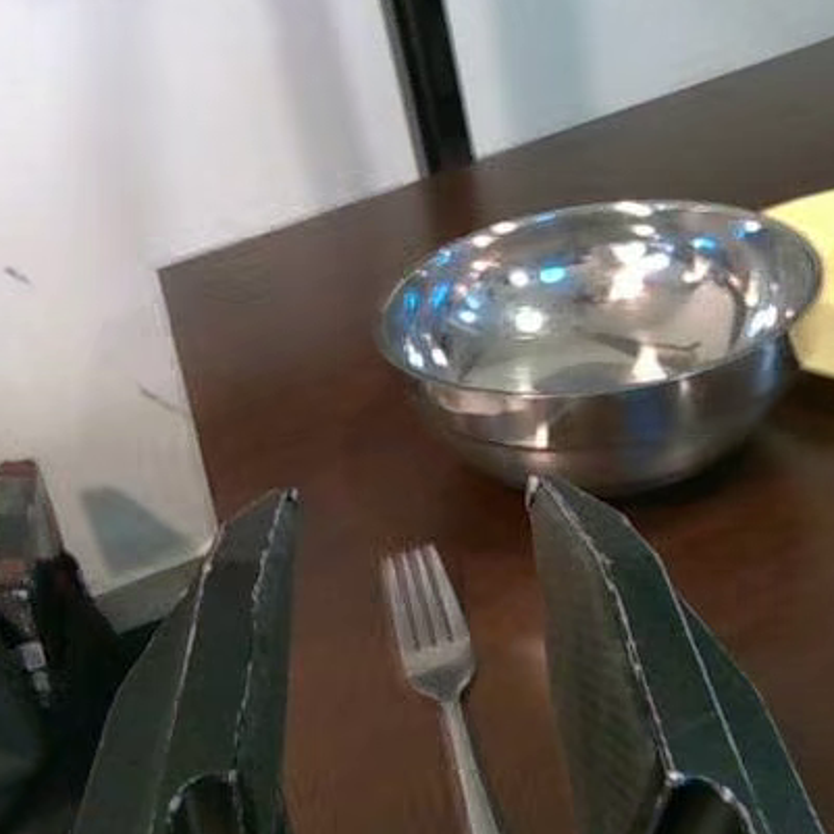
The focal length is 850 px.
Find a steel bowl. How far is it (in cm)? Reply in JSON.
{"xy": [608, 331], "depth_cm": 35.9}
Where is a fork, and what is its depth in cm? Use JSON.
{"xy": [444, 672], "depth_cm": 27.1}
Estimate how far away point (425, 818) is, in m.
0.231
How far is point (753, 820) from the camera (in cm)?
6.2
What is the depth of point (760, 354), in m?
0.281
